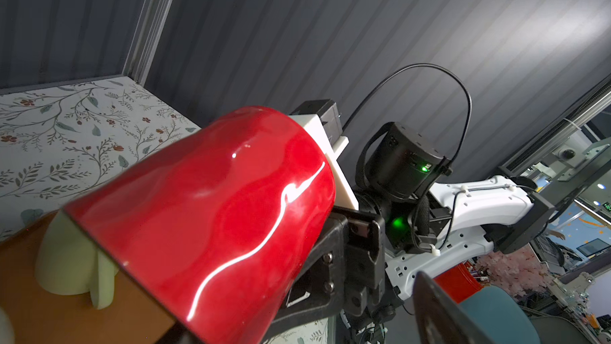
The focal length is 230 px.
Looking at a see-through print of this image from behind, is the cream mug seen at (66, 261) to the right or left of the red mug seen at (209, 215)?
right
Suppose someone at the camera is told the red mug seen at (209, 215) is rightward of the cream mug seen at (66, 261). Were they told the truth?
yes
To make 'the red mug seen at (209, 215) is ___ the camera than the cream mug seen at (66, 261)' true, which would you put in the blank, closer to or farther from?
closer to
